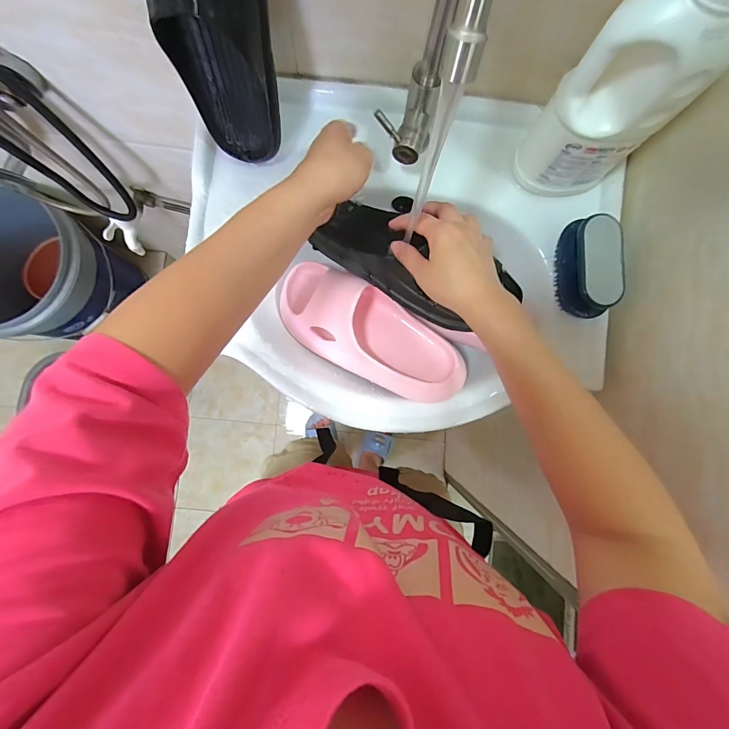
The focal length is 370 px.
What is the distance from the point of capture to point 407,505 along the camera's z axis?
335mm

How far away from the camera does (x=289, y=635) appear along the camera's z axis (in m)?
0.165

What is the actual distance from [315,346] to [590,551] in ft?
1.090

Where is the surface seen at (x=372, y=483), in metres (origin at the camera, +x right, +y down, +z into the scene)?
(0.008, 0.123, 0.381)

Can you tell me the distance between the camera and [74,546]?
157 mm

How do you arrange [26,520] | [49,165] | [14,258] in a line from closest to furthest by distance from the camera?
[26,520] < [49,165] < [14,258]

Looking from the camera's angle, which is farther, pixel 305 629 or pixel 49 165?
pixel 49 165

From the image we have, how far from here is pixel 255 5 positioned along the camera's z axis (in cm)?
29.9

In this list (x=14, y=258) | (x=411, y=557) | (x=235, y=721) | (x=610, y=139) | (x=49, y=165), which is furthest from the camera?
(x=14, y=258)

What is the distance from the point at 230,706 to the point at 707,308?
1.467ft

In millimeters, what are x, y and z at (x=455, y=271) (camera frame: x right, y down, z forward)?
(76, -79, 312)

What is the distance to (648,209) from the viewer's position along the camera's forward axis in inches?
16.01

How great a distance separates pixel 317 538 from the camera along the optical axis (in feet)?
0.719

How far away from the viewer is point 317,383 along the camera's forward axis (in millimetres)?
447

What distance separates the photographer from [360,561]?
21.3 cm

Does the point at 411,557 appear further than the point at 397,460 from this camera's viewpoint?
No

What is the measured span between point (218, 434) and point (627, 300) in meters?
1.162

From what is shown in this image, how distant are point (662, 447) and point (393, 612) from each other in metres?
0.343

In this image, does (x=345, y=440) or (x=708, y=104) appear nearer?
(x=708, y=104)

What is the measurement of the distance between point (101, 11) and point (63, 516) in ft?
1.658

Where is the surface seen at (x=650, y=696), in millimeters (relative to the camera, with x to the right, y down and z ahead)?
(134, 156, 173)

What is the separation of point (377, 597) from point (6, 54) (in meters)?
0.700

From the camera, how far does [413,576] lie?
23.4 centimetres
